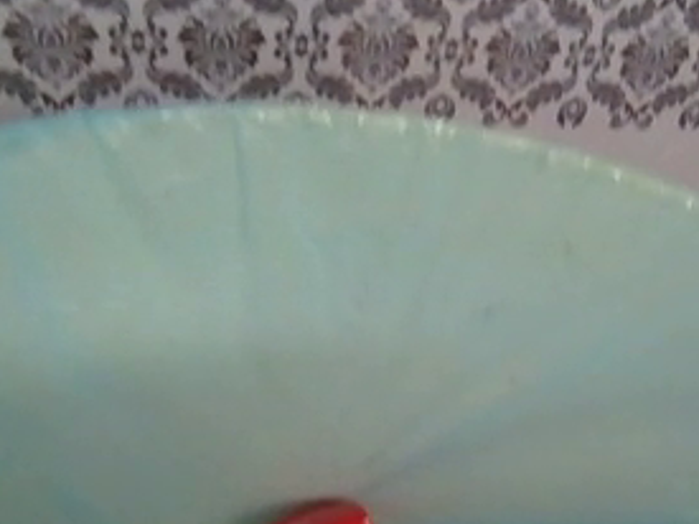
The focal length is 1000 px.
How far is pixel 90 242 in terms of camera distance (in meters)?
0.196

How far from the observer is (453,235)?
0.209 metres

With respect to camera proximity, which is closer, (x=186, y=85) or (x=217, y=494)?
(x=217, y=494)

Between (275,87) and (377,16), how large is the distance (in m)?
0.048

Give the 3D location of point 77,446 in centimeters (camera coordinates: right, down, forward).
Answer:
(-5.9, 4.0, 22.0)

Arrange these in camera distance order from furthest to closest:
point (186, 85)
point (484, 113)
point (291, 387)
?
point (484, 113) > point (186, 85) > point (291, 387)

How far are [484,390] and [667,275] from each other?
5.2 cm

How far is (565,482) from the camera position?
22.8 centimetres

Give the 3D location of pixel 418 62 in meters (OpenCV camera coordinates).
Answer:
(0.028, -0.078, 0.410)

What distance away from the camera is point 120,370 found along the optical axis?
216 mm

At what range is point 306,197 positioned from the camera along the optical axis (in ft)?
0.673

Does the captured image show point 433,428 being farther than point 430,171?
Yes

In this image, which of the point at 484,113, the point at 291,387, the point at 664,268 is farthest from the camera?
the point at 484,113

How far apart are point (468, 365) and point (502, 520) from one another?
46mm

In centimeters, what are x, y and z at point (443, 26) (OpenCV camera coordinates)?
(3.7, -9.0, 40.1)

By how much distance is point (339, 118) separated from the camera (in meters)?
0.197

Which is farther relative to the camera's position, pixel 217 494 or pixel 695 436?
pixel 217 494

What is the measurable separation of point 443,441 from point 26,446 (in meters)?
0.094

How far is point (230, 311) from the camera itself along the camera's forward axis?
0.714ft

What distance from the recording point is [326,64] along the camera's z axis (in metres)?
0.404

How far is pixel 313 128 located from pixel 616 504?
108mm

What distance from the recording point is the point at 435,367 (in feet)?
0.748

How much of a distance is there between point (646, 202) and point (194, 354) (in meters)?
0.101
